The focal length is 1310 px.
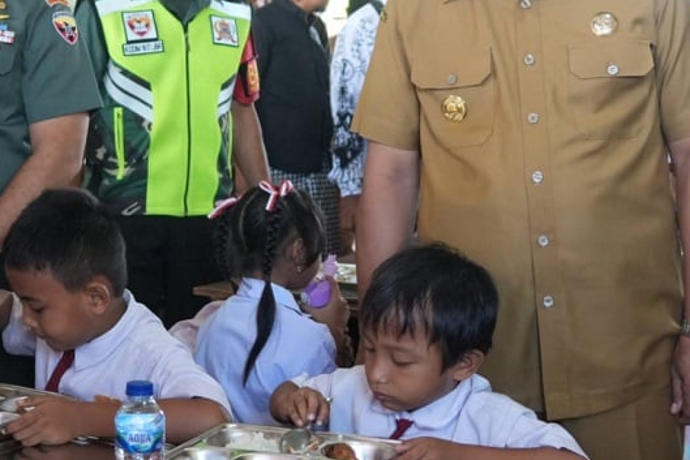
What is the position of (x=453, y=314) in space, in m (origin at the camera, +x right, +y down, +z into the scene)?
(0.16, 0.13, 2.00)

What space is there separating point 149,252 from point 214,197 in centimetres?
24

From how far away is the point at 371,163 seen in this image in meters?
2.23

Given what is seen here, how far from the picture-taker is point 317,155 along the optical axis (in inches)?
202

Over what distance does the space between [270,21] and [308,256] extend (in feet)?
8.35

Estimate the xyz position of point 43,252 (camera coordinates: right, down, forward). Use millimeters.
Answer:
(-507, 38, 2181)

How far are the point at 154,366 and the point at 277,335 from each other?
1.47ft

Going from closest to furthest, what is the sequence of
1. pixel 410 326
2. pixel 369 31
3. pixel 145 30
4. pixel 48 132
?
1. pixel 410 326
2. pixel 48 132
3. pixel 145 30
4. pixel 369 31

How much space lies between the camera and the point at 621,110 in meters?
2.03

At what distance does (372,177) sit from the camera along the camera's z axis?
2228 millimetres

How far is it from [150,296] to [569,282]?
1.71m

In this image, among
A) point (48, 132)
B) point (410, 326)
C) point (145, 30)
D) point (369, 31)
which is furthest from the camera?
point (369, 31)

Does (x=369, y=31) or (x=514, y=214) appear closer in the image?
(x=514, y=214)

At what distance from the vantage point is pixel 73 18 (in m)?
2.73

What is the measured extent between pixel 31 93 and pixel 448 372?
106 centimetres

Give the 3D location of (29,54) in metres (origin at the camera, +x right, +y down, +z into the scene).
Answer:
(-0.63, -0.35, 2.57)

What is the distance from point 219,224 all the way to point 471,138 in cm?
108

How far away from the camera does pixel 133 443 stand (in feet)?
5.61

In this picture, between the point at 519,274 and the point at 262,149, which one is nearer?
the point at 519,274

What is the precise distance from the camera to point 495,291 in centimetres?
206

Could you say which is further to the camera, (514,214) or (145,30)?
(145,30)

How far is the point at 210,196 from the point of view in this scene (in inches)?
141

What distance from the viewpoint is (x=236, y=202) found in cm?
282
